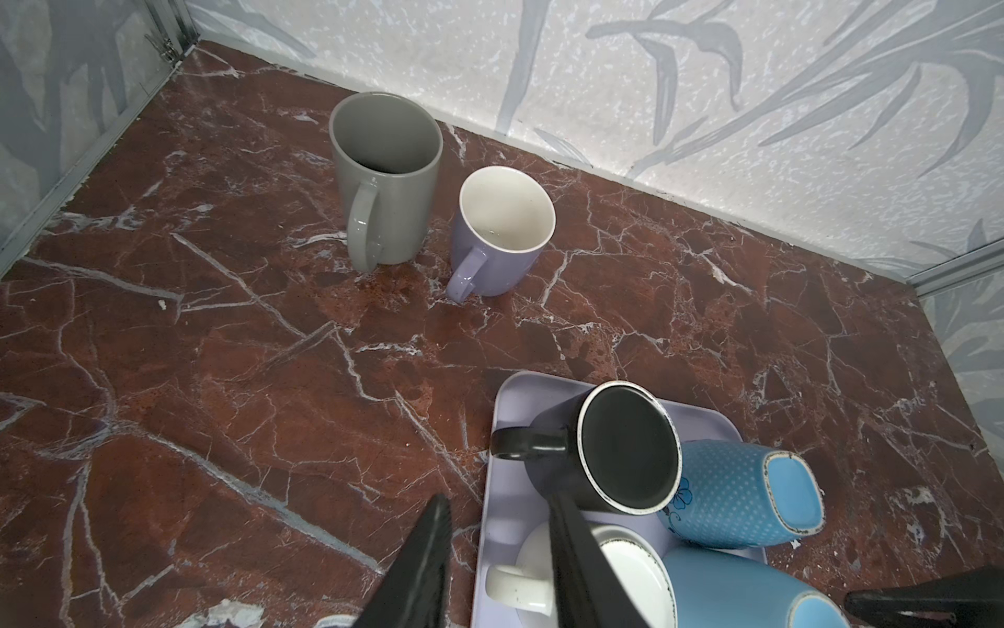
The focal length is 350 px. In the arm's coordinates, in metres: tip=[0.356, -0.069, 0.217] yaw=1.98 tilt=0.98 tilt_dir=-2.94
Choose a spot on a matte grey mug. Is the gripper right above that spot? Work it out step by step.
Matte grey mug: pixel (385, 134)
Spot straight below the gripper: (417, 513)
Gap right in the picture ≈ -0.063 m
Gap up in the picture ≈ 0.264 m
Picture right, in the arm's axes = (cos(yaw), sin(yaw)) = (cos(1.98), sin(1.98)) = (-0.398, 0.917)
Picture up, in the arm's axes = (-sin(yaw), cos(yaw)) = (-0.917, -0.398)
Move = gap right * picture right + gap up * picture up = -0.063 * (-0.398, 0.917) + 0.264 * (-0.917, -0.398) = (-0.217, -0.163) m
Target = tip + move = (0.356, -0.069) + (-0.217, -0.163) = (0.139, -0.232) m
Distance to move = sqrt((-0.217)^2 + (-0.163)^2) = 0.271 m
Lined up (within 0.02 m)? 0.271 >= 0.02, so no
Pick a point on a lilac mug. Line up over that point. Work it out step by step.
Lilac mug: pixel (503, 221)
Spot straight below the gripper: (417, 513)
Gap right in the picture ≈ 0.057 m
Gap up in the picture ≈ 0.248 m
Picture right, in the arm's axes = (cos(yaw), sin(yaw)) = (cos(1.98), sin(1.98)) = (-0.398, 0.917)
Picture up, in the arm's axes = (-sin(yaw), cos(yaw)) = (-0.917, -0.398)
Move = gap right * picture right + gap up * picture up = 0.057 * (-0.398, 0.917) + 0.248 * (-0.917, -0.398) = (-0.250, -0.046) m
Target = tip + move = (0.356, -0.069) + (-0.250, -0.046) = (0.106, -0.115) m
Distance to move = sqrt((-0.250)^2 + (-0.046)^2) = 0.254 m
Lined up before moving (within 0.02 m)? 0.254 >= 0.02, so no
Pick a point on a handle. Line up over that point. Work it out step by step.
Handle: pixel (364, 249)
Spot straight below the gripper: (417, 513)
Gap right in the picture ≈ -0.063 m
Gap up in the picture ≈ 0.159 m
Picture right, in the arm's axes = (cos(yaw), sin(yaw)) = (cos(1.98), sin(1.98)) = (-0.398, 0.917)
Picture up, in the arm's axes = (-sin(yaw), cos(yaw)) = (-0.917, -0.398)
Move = gap right * picture right + gap up * picture up = -0.063 * (-0.398, 0.917) + 0.159 * (-0.917, -0.398) = (-0.121, -0.121) m
Target = tip + move = (0.356, -0.069) + (-0.121, -0.121) = (0.235, -0.190) m
Distance to move = sqrt((-0.121)^2 + (-0.121)^2) = 0.171 m
Lined up before moving (within 0.02 m)? 0.171 >= 0.02, so no
